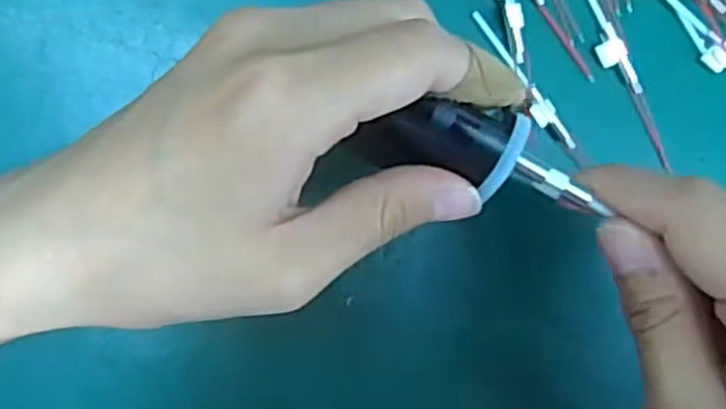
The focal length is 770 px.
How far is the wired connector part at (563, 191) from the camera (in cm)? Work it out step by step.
Opposite edges: (517, 161), (611, 216)
Physical span ≈ 2.8 cm
Span in the image = sqrt((611 - 517)^2 + (216 - 161)^2) = 109 px
Depth = focal length * physical span / span in the image = 770 * 2.8 / 109 = 19.8 cm
